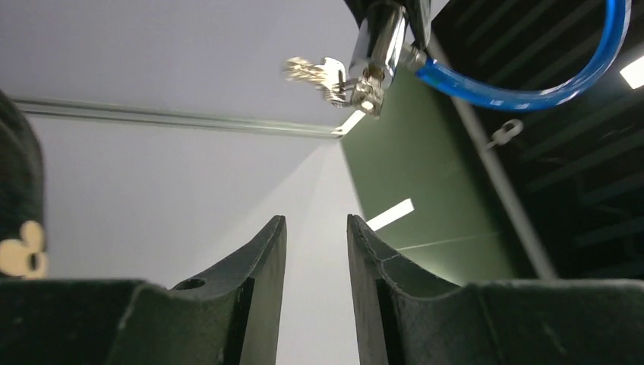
The point at (420, 229) has a depth from the camera of 2.1 meters.
distance from the point at (465, 122) to the point at (389, 275) is roughly 2.9 meters
Between the point at (389, 275) and the point at (465, 122), the object deeper in the scene is the point at (465, 122).
